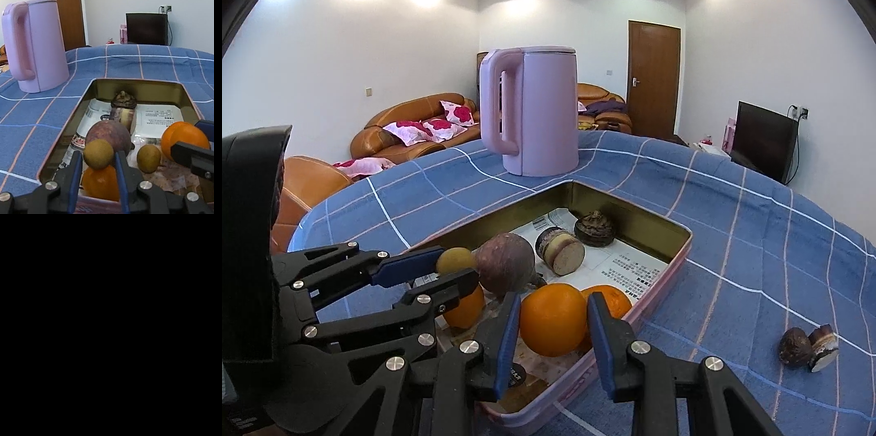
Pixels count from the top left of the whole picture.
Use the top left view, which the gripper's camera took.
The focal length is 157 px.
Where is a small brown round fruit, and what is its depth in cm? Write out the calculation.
Position in the image: (98, 154)
Edges: (91, 141), (105, 167)
Span in pixels = √((105 − 91)² + (167 − 141)²) = 30 px
Real span ≈ 2.3 cm
Distance from the camera = focal length × real span / span in pixels = 157 × 2.3 / 30 = 12.0 cm
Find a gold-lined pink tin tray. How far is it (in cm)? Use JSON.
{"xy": [186, 98], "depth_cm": 19.8}
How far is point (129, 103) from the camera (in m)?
0.236
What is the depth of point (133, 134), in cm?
20.5
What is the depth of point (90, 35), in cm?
379.4
